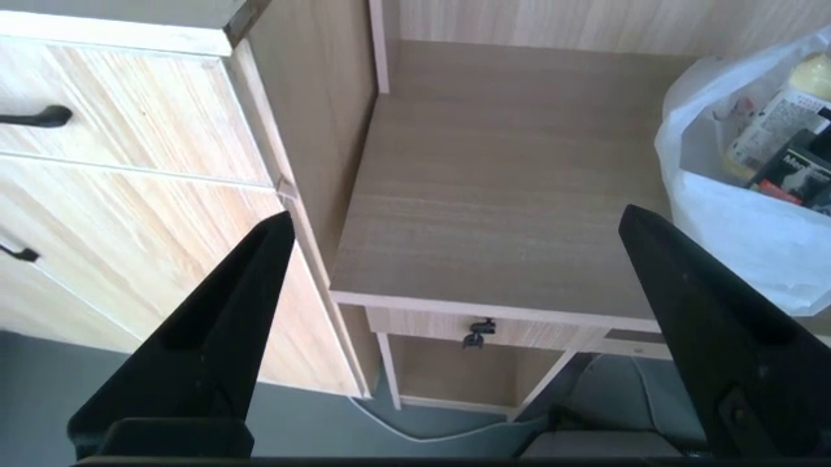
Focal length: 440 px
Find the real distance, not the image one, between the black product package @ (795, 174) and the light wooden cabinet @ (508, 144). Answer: Approximately 30.6cm.
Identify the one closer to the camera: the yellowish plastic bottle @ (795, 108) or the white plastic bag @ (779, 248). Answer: That would be the white plastic bag.
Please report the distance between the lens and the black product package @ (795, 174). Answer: It's roughly 45.6cm from the lens.
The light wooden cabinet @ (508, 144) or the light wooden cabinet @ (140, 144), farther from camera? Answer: I think the light wooden cabinet @ (508, 144).
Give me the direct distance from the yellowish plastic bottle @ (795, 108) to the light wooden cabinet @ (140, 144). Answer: About 64.8cm.
